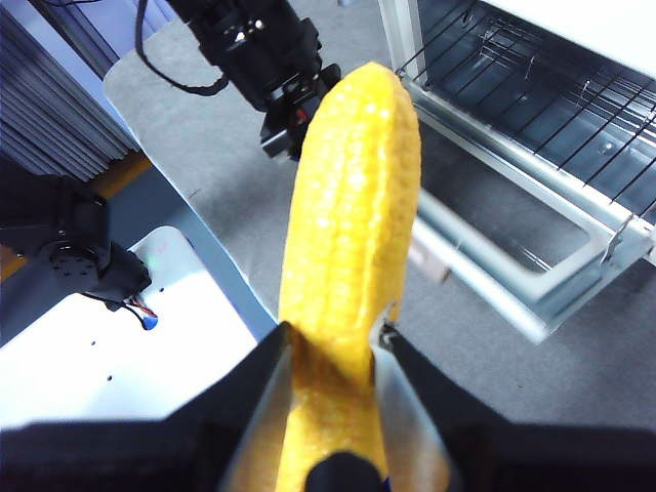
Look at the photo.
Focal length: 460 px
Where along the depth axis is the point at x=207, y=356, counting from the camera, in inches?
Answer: 18.7 inches
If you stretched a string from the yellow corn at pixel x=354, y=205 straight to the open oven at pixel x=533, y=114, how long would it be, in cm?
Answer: 43.5 centimetres
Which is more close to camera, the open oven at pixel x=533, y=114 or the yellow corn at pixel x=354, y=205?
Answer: the yellow corn
